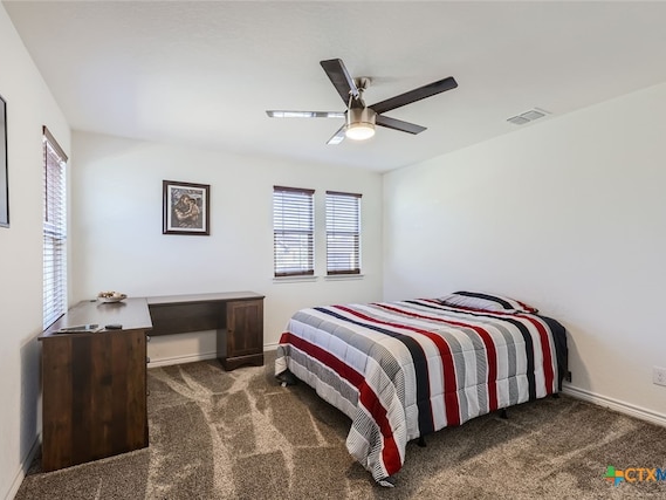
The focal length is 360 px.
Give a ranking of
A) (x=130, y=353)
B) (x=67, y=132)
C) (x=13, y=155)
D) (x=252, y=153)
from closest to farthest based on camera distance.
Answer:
(x=13, y=155), (x=130, y=353), (x=67, y=132), (x=252, y=153)

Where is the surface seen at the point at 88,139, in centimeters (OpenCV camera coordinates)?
(-244, -110, 360)

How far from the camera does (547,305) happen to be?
3349 millimetres

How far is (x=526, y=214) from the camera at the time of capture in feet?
11.6

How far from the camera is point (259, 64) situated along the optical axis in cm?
232

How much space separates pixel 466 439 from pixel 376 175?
385cm

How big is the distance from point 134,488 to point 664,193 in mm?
3874

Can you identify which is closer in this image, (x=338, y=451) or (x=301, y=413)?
(x=338, y=451)

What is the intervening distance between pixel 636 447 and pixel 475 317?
1.22m

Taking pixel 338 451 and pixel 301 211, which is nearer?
pixel 338 451

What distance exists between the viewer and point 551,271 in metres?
3.32

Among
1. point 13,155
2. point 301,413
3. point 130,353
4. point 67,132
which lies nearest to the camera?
point 13,155

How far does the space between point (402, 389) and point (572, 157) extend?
255 cm

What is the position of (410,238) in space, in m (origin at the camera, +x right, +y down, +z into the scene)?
(1.05, -0.16, 4.96)

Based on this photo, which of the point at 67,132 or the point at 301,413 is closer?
the point at 301,413

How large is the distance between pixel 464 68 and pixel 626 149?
1532 mm

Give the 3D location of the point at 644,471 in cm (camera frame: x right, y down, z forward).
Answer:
(176, 125, 207)

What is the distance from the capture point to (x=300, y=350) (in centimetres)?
314

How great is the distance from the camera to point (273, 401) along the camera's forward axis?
2969 mm

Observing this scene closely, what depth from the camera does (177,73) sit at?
2.42 metres

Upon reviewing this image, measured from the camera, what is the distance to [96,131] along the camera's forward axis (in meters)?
3.58

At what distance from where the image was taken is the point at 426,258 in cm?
469

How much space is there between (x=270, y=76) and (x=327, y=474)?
2493mm
